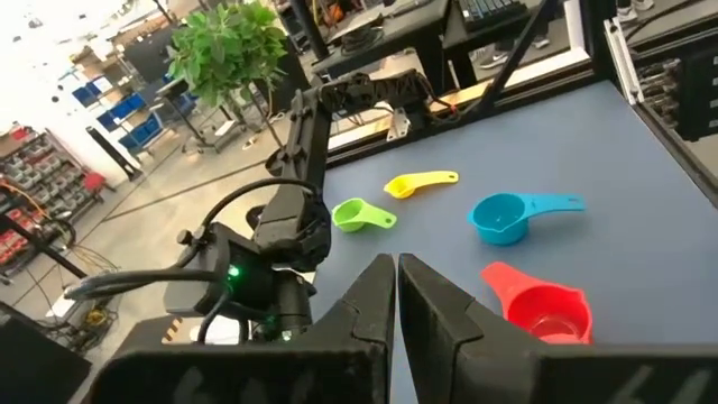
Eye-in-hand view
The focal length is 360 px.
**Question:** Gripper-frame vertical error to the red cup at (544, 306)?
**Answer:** It's 17.3 centimeters down.

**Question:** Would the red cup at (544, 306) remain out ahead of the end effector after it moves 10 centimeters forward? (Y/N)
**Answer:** Y

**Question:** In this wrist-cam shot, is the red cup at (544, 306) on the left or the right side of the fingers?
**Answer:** Right, no doubt.

